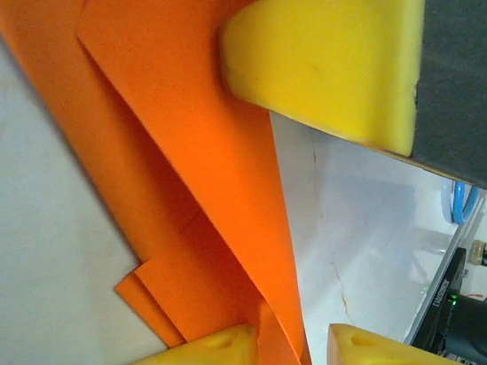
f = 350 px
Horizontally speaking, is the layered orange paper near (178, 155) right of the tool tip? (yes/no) No
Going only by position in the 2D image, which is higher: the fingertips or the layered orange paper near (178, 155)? The layered orange paper near (178, 155)
